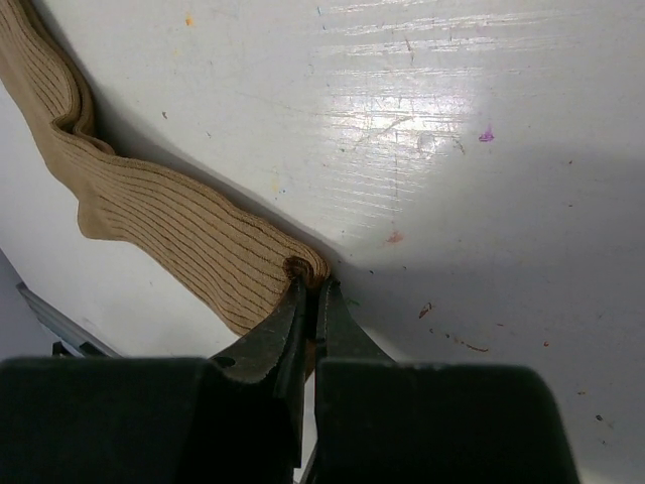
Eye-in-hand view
The nearer to the camera, of pixel [240, 136] and pixel [543, 365], is pixel [543, 365].
From the look of it, pixel [208, 80] is 0.131 meters from the camera.
A string stretched from pixel [129, 322] to pixel [68, 34] would measure 0.248 meters.
